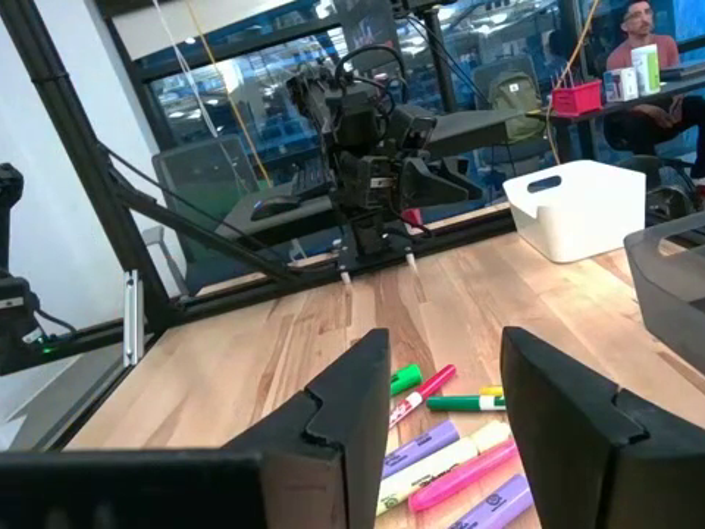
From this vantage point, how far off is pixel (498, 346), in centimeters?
45.1 centimeters.
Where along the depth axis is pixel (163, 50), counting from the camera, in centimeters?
322.3 centimeters.
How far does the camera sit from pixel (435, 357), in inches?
18.4 inches.
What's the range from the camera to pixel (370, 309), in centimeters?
63.1 centimeters.
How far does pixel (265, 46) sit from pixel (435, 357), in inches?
126.9 inches.
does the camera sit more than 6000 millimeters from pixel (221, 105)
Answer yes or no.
No.
